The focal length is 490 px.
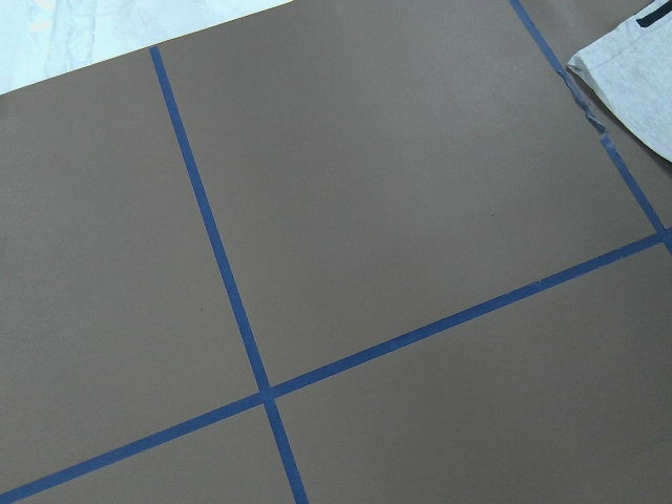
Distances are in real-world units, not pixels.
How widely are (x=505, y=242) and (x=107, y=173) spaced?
403 millimetres

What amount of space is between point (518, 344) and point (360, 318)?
0.469 ft

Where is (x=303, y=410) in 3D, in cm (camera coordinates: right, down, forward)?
(-2.8, 13.5, 42.5)

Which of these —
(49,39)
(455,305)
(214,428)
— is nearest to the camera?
(214,428)

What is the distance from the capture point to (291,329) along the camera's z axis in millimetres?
447

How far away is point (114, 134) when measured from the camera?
51.1cm

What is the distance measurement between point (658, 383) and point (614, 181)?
0.196m

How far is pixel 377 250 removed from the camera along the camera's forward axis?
46.8 cm

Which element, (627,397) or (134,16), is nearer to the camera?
(627,397)

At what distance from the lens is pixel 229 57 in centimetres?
53.9

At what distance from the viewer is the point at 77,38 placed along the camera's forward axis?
2.151ft

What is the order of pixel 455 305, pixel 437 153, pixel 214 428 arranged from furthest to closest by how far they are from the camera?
pixel 437 153, pixel 455 305, pixel 214 428

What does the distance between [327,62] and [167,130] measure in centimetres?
18.7

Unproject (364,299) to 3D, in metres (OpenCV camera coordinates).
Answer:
(0.026, 0.042, 0.454)

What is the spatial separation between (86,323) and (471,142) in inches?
16.32

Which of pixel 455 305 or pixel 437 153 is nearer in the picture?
pixel 455 305

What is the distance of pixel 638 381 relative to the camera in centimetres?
42.7

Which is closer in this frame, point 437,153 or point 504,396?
point 504,396

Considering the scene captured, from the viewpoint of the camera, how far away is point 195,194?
19.24 inches

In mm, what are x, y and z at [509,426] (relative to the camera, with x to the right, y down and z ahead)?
(148, 147, 418)

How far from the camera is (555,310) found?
448 mm

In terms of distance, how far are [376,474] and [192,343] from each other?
0.197 metres

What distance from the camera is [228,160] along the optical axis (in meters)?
0.500
